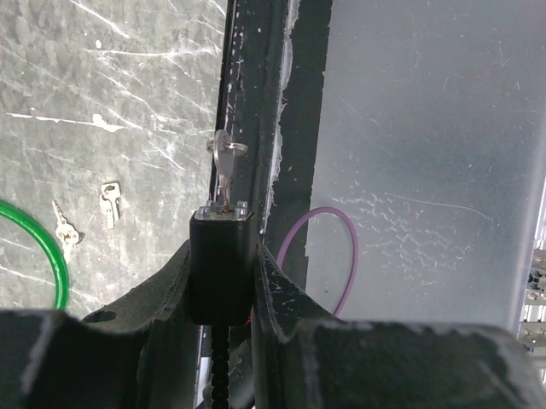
<question>How far away does point [1, 105] sit from the point where this was shot? In centimetres, please. Roughly is fine.</question>
<answer>It's about 35 centimetres away.</answer>
<question>Quick one: depth of point [440, 190]? In centimetres, please. Roughly is fine.</question>
<answer>Depth: 53 centimetres.</answer>
<question>Say the depth of point [189, 266]. In centimetres, please. Roughly is fine.</question>
<answer>That's 11 centimetres.</answer>
<question>what depth is point [187, 128] at
In centimetres, please. Roughly is fine.</question>
<answer>Estimated at 42 centimetres.</answer>
<question>Looking at this photo, what's the depth of point [244, 367]? In centimetres, please. Roughly is fine.</question>
<answer>Roughly 33 centimetres.</answer>
